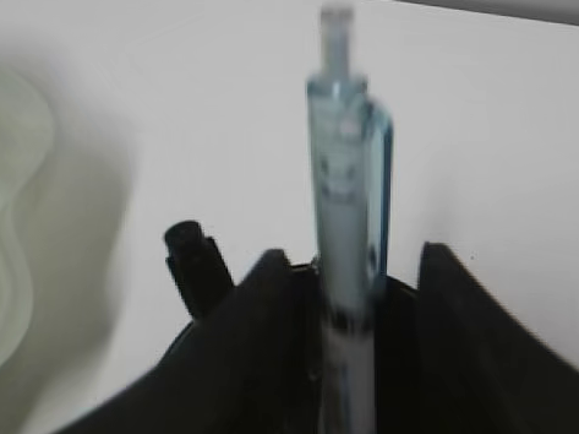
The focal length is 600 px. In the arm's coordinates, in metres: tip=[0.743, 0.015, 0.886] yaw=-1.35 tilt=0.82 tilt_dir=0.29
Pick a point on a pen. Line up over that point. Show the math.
Pen: at (362, 237)
Spot straight below the gripper: (357, 294)
Error right in the picture ≈ 0.001 m
Error up in the picture ≈ 0.006 m
Picture right, in the arm's axes = (cos(yaw), sin(yaw)) = (cos(-1.35), sin(-1.35)) = (0.219, -0.976)
Picture up, in the arm's axes = (-sin(yaw), cos(yaw)) = (0.976, 0.219)
Move = error right * picture right + error up * picture up = 0.001 * (0.219, -0.976) + 0.006 * (0.976, 0.219) = (0.006, 0.000) m
Target = tip + move = (0.743, 0.015) + (0.006, 0.000) = (0.749, 0.015) m
Distance to move = sqrt(0.006^2 + 0.000^2) = 0.006 m
Lined up before the move (within 0.02 m)? 0.006 < 0.02, so yes
